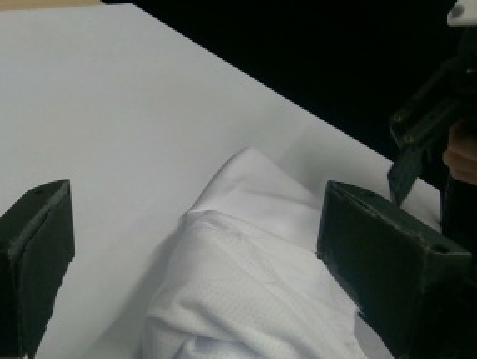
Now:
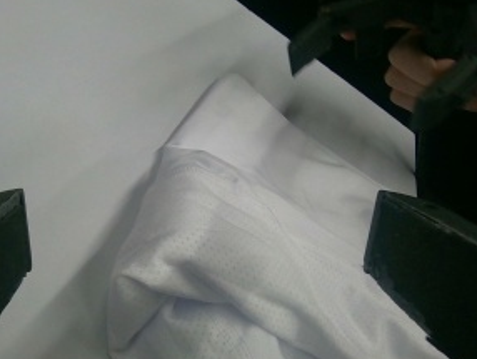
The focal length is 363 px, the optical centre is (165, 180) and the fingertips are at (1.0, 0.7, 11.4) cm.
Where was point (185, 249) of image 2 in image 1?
[197, 295]
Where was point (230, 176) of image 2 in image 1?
[235, 232]
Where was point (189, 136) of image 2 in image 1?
[208, 202]
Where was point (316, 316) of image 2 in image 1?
[311, 346]
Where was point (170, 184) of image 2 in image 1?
[188, 243]
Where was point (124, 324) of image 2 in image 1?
[155, 358]
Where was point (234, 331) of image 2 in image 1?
out of view
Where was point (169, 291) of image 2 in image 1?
[187, 329]
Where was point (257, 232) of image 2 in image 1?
[258, 281]
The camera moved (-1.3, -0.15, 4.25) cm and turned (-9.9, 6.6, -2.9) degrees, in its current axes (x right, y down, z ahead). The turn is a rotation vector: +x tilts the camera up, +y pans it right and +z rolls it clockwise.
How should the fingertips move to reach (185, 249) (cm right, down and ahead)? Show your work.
Match in image 1: (197, 295)
Lens distortion: small
Without the rotation = (197, 295) rotated by (9.9, -6.6, 2.9) degrees = (151, 229)
Disparity in x = 151 − 185 = -34 px
Pixels from centre = 151 − 165 = -14 px
Depth = (focal length × move right − pixels from centre × move ahead) / disparity = (363 × (-1.3) − (-14) × 4.25) / (-34) = (-471.9 − (-59.5)) / (-34) = -412.4 / (-34) = 12.1 cm
Right of the camera = (x − centre x) × depth / focal length = (185 − 165) × 12.1 / 363 = 0.7 cm
Down from the camera = (y − centre y) × depth / focal length = (249 − 180) × 12.1 / 363 = 2.3 cm
From the fingertips = (right, down, depth) − fingertips = (0.7, 2.3, 12.1) − (1.0, 0.7, 11.4) = (-0.3, 1.6, 0.7) cm
Would closing now pinch that exact spot? maybe
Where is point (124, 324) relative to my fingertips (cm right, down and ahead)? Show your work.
Match in image 1: (155, 358)
Lens distortion: small
Without the rotation = (155, 358) rotated by (9.9, -6.6, 2.9) degrees = (108, 285)
Disparity in y = 285 − 324 = -39 px
Pixels from centre = 285 − 180 = 105 px
Depth = (focal length × move down − pixels from centre × move ahead) / disparity = (363 × (-0.15) − 105 × 4.25) / (-39) = (-54.45 − 446.25) / (-39) = -500.7 / (-39) = 12.8 cm
Right of the camera = (x − centre x) × depth / focal length = (124 − 165) × 12.8 / 363 = -1.4 cm
Down from the camera = (y − centre y) × depth / focal length = (324 − 180) × 12.8 / 363 = 5.1 cm
From the fingertips = (right, down, depth) − fingertips = (-1.4, 5.1, 12.8) − (1.0, 0.7, 11.4) = (-2.4, 4.4, 1.4) cm
Would closing now pinch that exact spot? no
